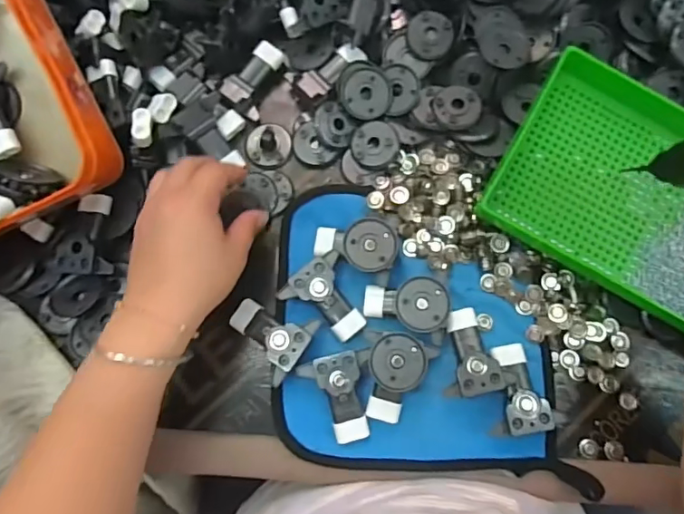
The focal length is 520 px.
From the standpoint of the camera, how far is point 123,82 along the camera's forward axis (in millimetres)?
447

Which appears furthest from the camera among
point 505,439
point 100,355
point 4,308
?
point 4,308

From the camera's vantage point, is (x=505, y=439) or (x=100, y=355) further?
(x=505, y=439)

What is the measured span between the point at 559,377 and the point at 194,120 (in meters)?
0.36

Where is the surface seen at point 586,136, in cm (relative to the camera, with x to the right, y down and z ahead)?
(19.9, -9.8, 41.0)

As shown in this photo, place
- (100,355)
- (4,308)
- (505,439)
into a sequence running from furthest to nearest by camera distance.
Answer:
(4,308)
(505,439)
(100,355)

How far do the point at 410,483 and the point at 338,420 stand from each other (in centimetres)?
6.9

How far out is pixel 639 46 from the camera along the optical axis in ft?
1.34

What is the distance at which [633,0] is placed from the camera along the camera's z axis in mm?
411

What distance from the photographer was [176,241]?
0.33m

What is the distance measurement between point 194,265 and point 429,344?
184mm

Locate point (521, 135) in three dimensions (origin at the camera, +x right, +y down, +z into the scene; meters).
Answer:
(0.141, -0.095, 0.398)

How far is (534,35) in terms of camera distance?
426 mm

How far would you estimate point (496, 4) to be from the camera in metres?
0.43

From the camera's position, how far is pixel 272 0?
1.445ft

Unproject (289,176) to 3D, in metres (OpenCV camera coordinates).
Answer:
(-0.045, -0.070, 0.447)

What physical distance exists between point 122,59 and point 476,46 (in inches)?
11.85

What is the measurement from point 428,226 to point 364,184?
0.214 ft

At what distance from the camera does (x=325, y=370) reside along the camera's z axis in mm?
387

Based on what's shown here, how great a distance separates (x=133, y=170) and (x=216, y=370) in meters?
0.18

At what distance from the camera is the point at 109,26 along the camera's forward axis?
17.84 inches

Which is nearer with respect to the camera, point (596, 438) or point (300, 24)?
point (596, 438)

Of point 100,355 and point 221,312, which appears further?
point 221,312
